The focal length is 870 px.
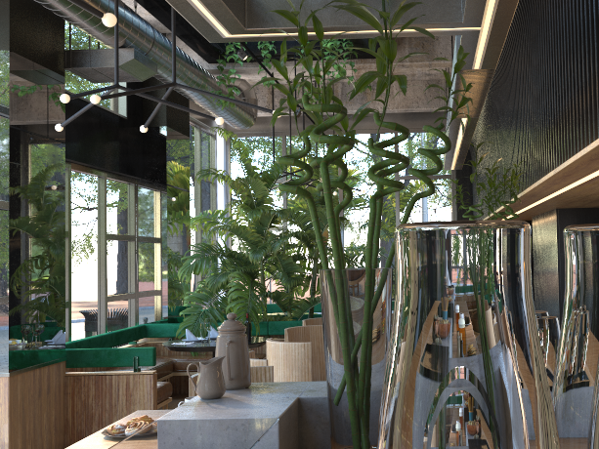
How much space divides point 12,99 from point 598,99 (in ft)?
16.5

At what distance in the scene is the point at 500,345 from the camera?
0.45 m

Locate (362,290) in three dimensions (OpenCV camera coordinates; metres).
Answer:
(0.16, 0.17, 2.26)

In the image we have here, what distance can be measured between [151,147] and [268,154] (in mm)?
4316

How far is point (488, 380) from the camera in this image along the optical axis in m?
0.44

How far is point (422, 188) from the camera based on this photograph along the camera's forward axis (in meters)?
14.7

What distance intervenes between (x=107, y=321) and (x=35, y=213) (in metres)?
2.98

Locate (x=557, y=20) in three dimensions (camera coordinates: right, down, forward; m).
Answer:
(1.38, -1.10, 4.52)

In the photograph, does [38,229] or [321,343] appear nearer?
[321,343]

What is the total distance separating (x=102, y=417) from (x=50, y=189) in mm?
2032

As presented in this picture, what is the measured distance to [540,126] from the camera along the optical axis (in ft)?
17.7

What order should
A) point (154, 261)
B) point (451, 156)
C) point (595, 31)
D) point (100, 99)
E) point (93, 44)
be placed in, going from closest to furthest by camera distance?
point (595, 31) → point (100, 99) → point (451, 156) → point (93, 44) → point (154, 261)

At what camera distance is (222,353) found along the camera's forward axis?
108 inches

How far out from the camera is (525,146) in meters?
6.28

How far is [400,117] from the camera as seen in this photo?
14.7 metres

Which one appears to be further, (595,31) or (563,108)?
(563,108)

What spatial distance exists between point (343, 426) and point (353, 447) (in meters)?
0.06

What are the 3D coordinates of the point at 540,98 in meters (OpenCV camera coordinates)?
(1.51, -0.79, 5.29)

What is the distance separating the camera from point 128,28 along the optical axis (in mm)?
7720

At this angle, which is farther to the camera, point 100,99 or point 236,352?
point 100,99

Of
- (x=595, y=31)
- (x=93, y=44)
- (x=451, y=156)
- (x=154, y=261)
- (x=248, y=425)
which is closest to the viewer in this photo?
(x=248, y=425)

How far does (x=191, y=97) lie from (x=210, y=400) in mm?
8091

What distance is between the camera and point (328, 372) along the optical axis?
7.60 feet
